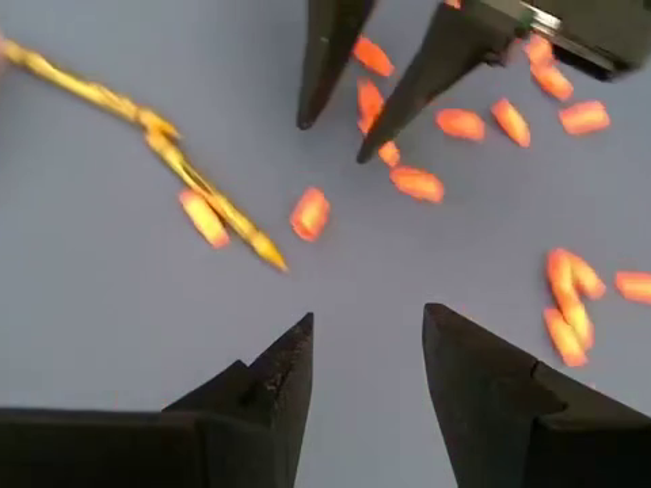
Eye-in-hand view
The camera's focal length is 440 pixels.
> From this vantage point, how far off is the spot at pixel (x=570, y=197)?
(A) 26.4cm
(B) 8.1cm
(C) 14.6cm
A
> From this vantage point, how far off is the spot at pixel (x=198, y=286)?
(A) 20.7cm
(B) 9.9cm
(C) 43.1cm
A
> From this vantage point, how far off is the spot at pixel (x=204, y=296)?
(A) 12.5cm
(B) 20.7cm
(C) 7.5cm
B
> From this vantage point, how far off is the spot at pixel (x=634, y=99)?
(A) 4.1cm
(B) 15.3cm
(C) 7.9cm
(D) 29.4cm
D
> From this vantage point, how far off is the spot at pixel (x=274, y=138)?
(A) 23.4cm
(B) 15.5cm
A
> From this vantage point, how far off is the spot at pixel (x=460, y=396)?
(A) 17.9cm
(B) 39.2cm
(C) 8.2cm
C
